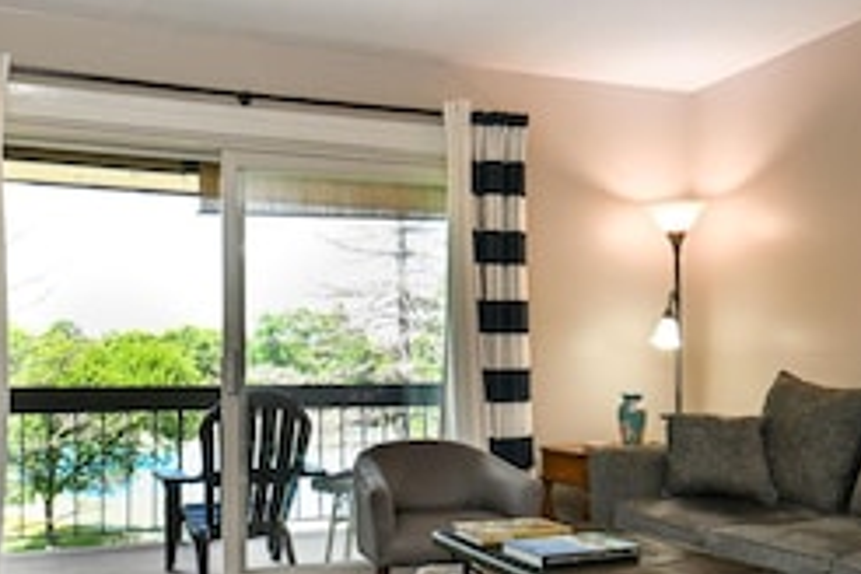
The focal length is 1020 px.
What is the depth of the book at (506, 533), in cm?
312.7
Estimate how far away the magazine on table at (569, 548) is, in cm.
276.0
